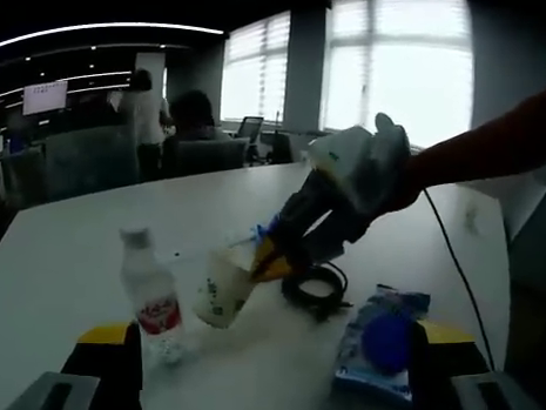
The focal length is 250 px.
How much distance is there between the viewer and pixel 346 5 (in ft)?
7.863

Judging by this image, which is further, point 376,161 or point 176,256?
point 176,256

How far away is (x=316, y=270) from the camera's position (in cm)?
44.3

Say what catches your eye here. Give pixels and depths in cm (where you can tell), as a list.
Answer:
- white table [63, 251]
- coiled black cable [316, 289]
- clear water bottle [152, 304]
- blue wipes packet [375, 343]: 27.7 cm
- cup [221, 287]: 25.9 cm

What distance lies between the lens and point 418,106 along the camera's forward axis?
83.03 inches

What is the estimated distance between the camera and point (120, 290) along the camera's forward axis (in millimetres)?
365

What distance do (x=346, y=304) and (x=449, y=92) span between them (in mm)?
2493

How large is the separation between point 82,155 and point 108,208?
43.0 centimetres

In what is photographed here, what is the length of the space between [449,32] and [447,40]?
0.346 feet

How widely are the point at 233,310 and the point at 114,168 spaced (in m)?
1.038

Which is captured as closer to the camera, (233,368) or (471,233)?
(233,368)

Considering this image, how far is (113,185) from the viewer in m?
0.982

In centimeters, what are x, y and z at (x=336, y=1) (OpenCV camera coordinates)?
(82.2, -280.0, 249.1)

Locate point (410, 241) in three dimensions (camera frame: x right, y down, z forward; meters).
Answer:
(0.358, 0.094, 0.576)

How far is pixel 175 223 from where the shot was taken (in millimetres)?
631

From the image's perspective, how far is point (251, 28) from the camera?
3853 mm

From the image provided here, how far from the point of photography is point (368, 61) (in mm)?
2445

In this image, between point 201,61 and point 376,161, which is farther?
point 201,61
